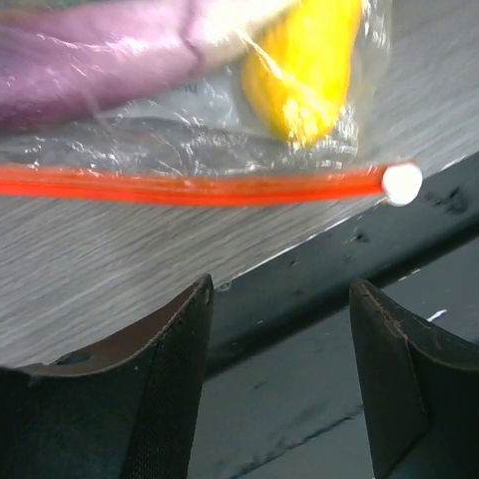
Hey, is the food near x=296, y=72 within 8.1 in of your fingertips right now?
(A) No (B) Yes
B
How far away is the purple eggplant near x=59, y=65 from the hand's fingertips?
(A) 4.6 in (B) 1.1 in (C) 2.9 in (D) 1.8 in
A
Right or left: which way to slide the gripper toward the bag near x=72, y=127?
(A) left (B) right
A
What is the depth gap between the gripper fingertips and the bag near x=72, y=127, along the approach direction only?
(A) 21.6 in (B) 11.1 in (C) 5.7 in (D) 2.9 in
D
